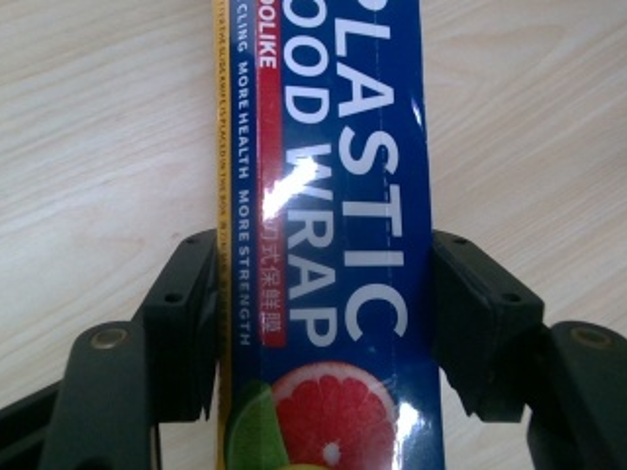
viewer distance to the spot at pixel (30, 271): 16.4 centimetres
viewer distance to the spot at pixel (504, 65): 22.3 centimetres
viewer distance to the spot at pixel (232, 241): 8.9 centimetres
viewer distance to the spot at pixel (537, 18): 22.8 centimetres
viewer distance to the spot at pixel (75, 331): 17.0 centimetres
viewer distance to the spot at pixel (51, 159): 16.6 centimetres
the spot at pixel (582, 187) distance from lens: 23.8 centimetres
